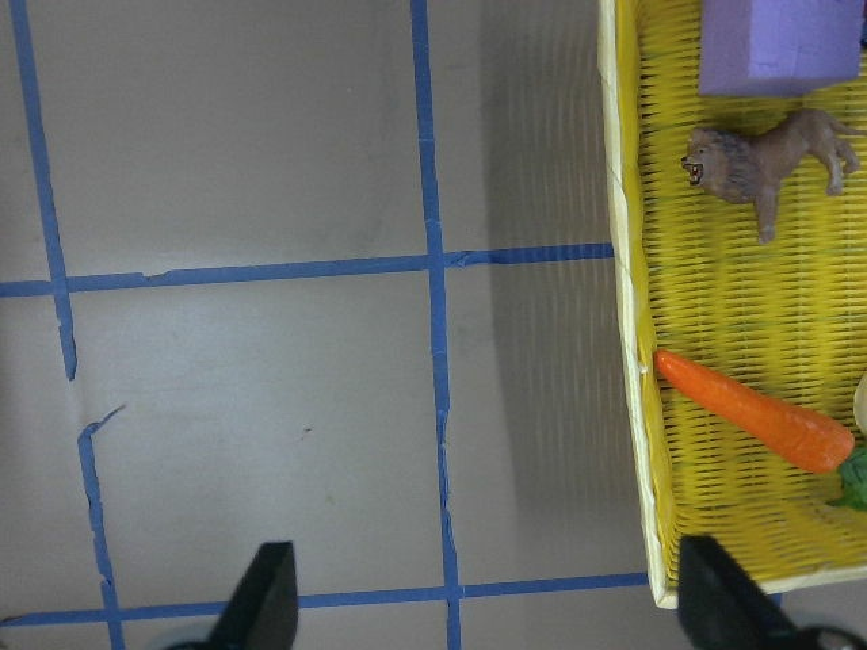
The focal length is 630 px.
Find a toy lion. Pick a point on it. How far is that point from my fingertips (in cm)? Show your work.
Where the fingertips would meet: at (483, 553), depth ≈ 16.0 cm
Toy lion: at (738, 168), depth ≈ 36.3 cm
Ahead = object depth - fingertip depth = 36.3 - 16.0 = 20.3 cm
Right of the fingertips ≈ 16.4 cm
Down from the fingertips ≈ -15.0 cm
Total distance = sqrt(ahead^2 + right^2 + down^2) = sqrt(20.3^2 + 16.4^2 + (-15.0)^2) = 30.1 cm
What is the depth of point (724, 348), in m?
0.411
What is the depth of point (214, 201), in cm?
39.5
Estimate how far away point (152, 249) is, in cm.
40.0
